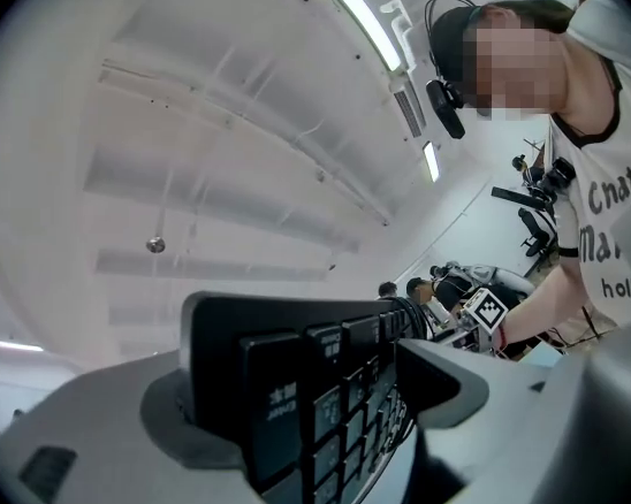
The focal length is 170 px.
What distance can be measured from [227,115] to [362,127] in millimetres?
1739

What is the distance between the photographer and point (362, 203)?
3349 millimetres

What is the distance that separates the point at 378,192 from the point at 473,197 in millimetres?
2163

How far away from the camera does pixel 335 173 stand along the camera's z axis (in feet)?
8.358

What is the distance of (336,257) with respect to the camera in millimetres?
4591

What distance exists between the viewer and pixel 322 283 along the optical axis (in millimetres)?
5217

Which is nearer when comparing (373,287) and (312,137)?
(312,137)

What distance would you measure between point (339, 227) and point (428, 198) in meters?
2.323

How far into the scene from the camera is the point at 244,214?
244.7cm

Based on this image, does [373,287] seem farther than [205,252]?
Yes

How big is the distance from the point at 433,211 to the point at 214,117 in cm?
437.1

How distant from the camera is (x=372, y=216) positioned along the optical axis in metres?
3.987

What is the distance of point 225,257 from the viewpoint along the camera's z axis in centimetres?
290.9

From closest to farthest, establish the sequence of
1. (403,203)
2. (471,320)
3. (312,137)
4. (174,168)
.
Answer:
(471,320), (174,168), (312,137), (403,203)

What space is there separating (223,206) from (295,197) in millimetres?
1071

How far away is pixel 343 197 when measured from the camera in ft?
10.342

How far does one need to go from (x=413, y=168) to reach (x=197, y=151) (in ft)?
12.490

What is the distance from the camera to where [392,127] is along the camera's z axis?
224.1cm

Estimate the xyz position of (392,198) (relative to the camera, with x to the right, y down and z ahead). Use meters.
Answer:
(1.745, -1.244, 3.682)

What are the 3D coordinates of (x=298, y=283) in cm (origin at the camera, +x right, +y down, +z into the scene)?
(-46.1, 86.6, 466.2)

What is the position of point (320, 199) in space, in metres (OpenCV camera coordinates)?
(0.087, -0.913, 2.941)

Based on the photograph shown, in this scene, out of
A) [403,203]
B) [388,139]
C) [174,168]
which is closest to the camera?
[174,168]

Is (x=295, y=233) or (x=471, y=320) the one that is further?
(x=295, y=233)
